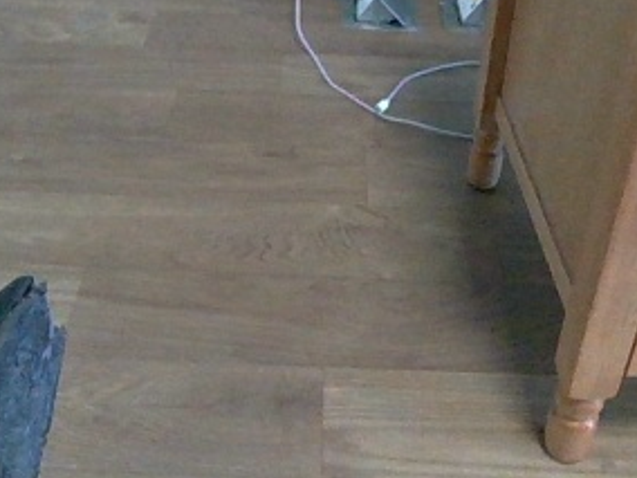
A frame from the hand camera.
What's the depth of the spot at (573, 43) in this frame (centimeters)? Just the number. 63.3
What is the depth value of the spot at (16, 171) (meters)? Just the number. 1.016
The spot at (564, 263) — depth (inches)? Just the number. 27.2
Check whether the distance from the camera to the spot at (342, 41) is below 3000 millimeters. Yes
